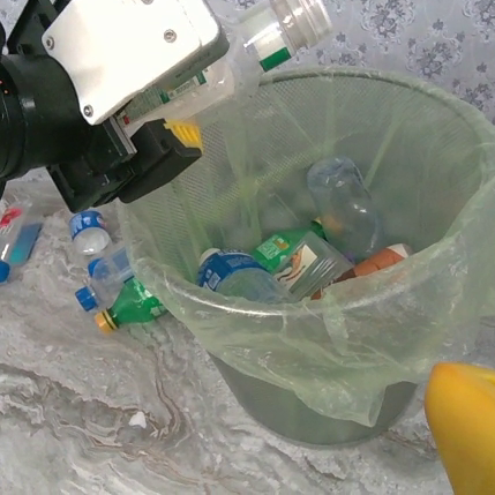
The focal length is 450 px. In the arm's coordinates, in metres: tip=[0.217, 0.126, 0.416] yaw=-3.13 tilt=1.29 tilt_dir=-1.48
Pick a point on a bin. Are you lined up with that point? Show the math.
Bin: at (429, 126)
Where the gripper would land, going straight down: below the picture
Error right in the picture: about 0.148 m
Error up in the picture: about 0.260 m
Picture right, in the arm's axes = (cos(yaw), sin(yaw)) = (cos(-3.13), sin(-3.13)) = (-1.000, -0.012)
Picture up, in the arm's axes = (-sin(yaw), cos(yaw)) = (0.012, -1.000)
Move = error right * picture right + error up * picture up = 0.148 * (-1.000, -0.012) + 0.260 * (0.012, -1.000) = (-0.145, -0.262) m
New position = tip + move = (0.217, 0.126) + (-0.145, -0.262) = (0.072, -0.136) m
Distance to move = sqrt((-0.145)^2 + (-0.262)^2) = 0.299 m
Lined up (within 0.02 m)? 0.299 >= 0.02, so no
